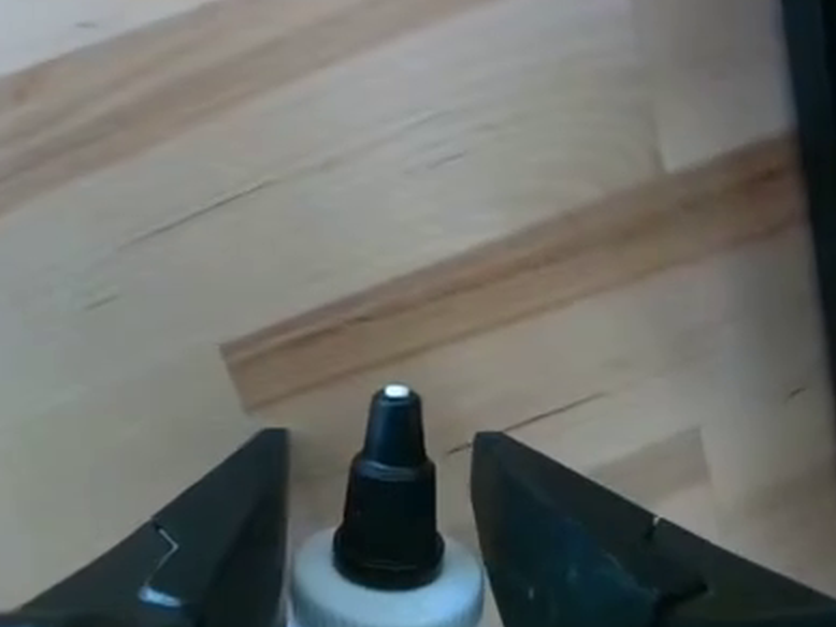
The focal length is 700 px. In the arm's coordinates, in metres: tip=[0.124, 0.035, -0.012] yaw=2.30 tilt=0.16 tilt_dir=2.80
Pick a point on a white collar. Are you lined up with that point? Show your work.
White collar: at (385, 610)
Going straight down, the gripper lands at: (397, 471)
Error right in the picture ≈ -0.007 m
Error up in the picture ≈ -0.006 m
Picture right, in the arm's axes = (cos(yaw), sin(yaw)) = (cos(2.30), sin(2.30)) = (-0.666, 0.746)
Picture up, in the arm's axes = (-sin(yaw), cos(yaw)) = (-0.746, -0.666)
Move = error right × picture right + error up × picture up = -0.007 × (-0.666, 0.746) + (-0.006) × (-0.746, -0.666) = (0.009, -0.001) m
Target = tip + move = (0.124, 0.035) + (0.009, -0.001) = (0.133, 0.034) m
Distance to move = √(0.009² + (-0.001)²) = 0.009 m
Lined up (within 0.02 m)? 0.009 < 0.02, so yes
